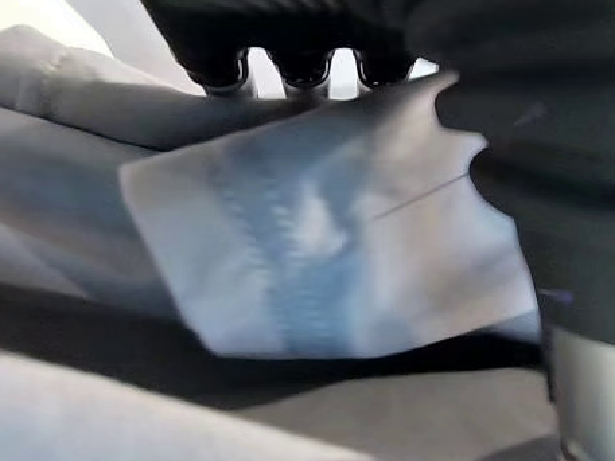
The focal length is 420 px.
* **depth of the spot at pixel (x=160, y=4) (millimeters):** 88
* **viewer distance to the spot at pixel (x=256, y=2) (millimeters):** 86
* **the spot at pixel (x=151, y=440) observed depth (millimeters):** 108
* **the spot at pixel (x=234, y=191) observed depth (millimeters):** 108
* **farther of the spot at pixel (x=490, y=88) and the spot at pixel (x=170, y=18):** spot at pixel (x=170, y=18)
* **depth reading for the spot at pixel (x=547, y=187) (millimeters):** 57
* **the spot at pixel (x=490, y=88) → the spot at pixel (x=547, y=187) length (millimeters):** 17
